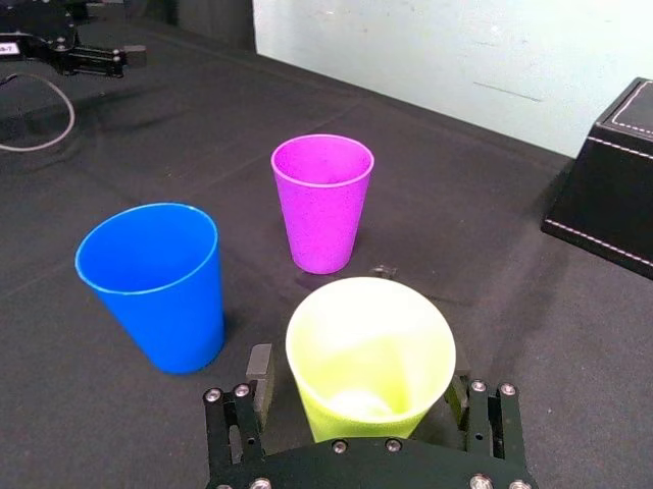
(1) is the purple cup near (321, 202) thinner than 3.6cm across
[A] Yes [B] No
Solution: B
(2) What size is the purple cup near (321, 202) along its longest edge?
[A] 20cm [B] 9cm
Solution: B
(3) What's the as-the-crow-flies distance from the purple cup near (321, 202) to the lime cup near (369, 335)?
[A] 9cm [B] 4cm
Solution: A
